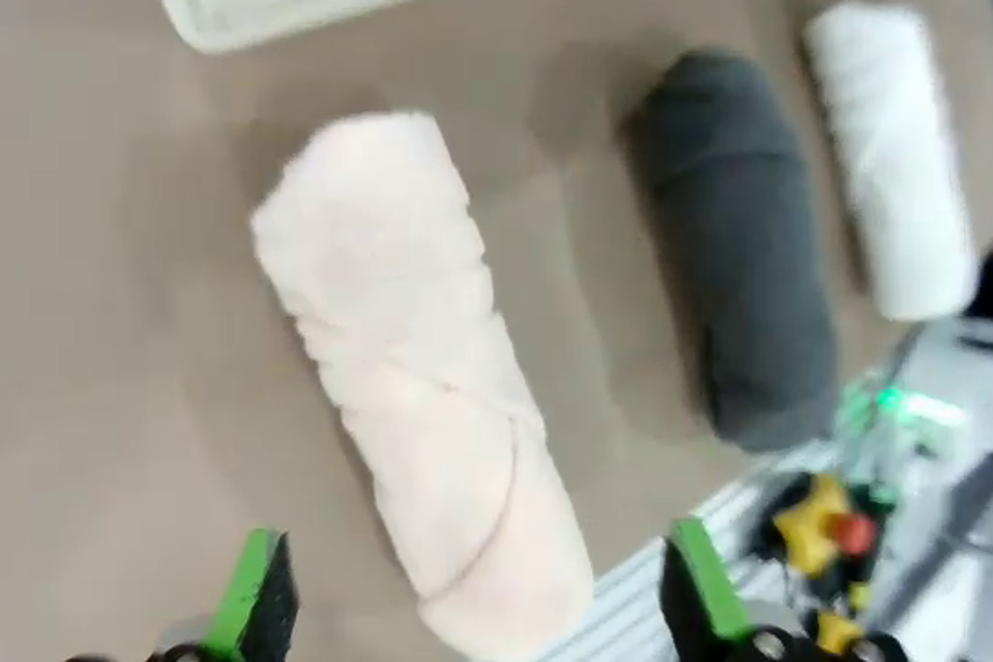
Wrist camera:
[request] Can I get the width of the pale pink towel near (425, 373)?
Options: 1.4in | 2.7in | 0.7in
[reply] 2.7in
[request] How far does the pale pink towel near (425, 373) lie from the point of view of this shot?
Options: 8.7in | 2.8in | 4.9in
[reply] 8.7in
